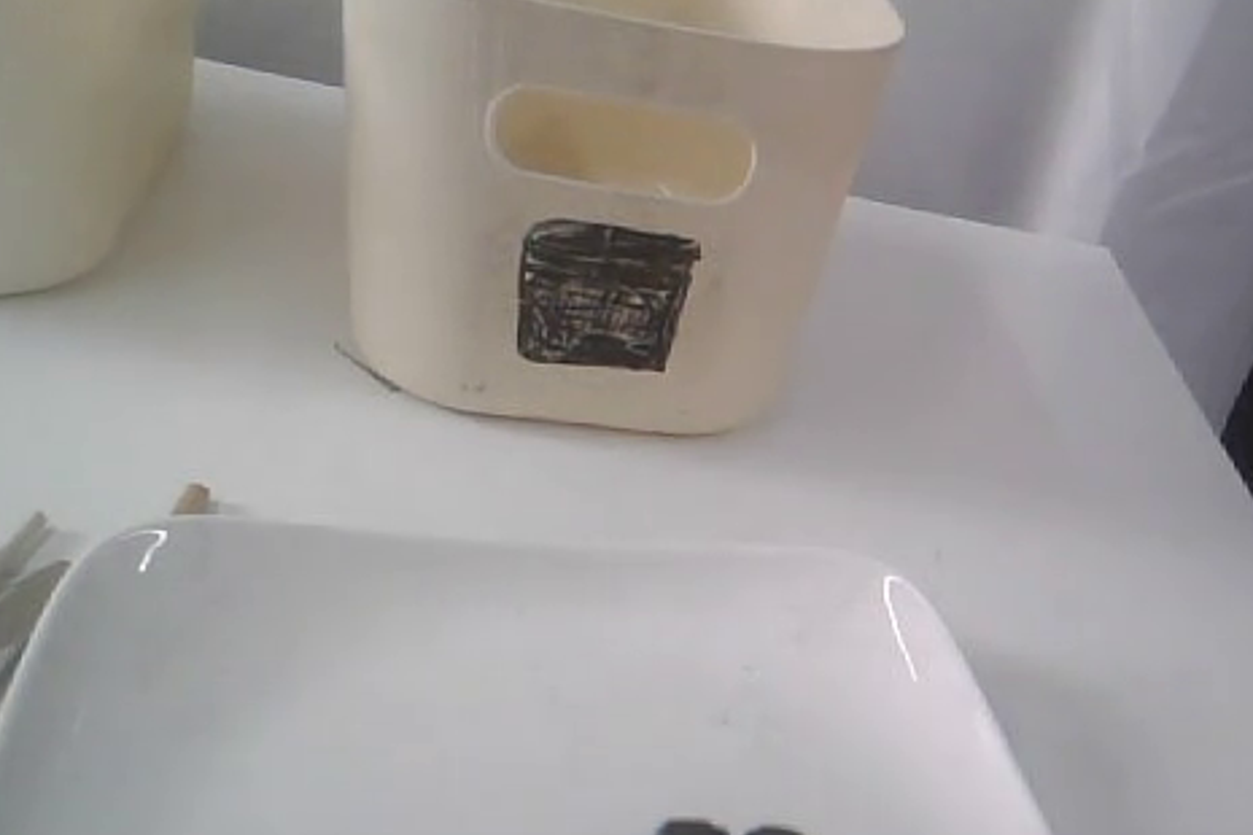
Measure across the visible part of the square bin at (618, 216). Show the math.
True size ≈ 16.1 cm
Edge pixels: (348, 203), (842, 203)
Apparent size = 842 - 348 = 494 px
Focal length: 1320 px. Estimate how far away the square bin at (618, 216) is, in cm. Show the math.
Depth = focal length * true size / apparent size = 1320 * 16.1 / 494 = 43.0 cm
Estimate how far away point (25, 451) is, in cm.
41.3
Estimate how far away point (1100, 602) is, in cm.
47.8
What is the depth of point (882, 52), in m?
0.395
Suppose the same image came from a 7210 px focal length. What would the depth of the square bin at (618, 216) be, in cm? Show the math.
Depth = focal length * true size / apparent size = 7210 * 16.1 / 494 = 235.0 cm
